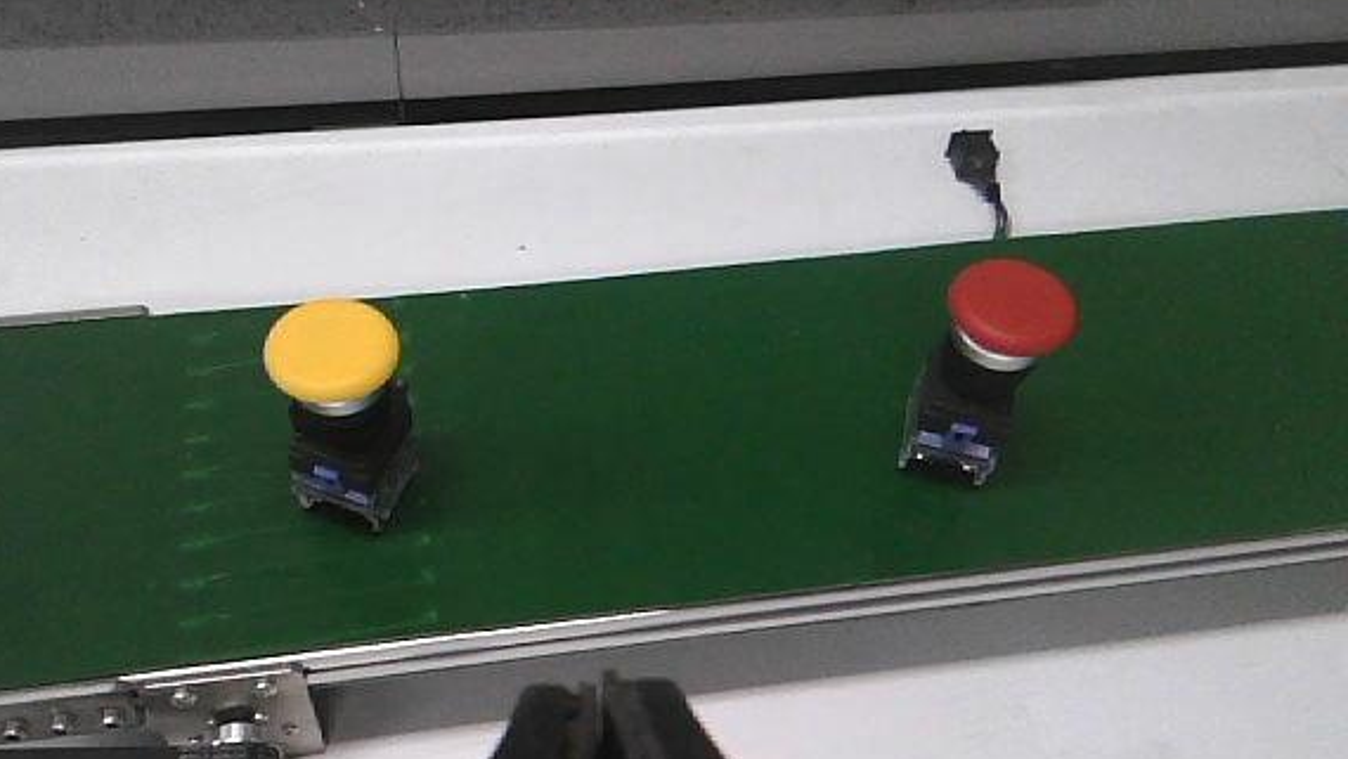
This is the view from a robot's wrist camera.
If I nudge the round red mushroom-cap push button at (x=1013, y=308) closer to the yellow button at (x=332, y=351), which way does it travel in the photo, left or right?
left
To drag a cursor across this photo from the yellow button at (x=332, y=351) to the round red mushroom-cap push button at (x=1013, y=308), which way would you move the mouse, right or left?
right
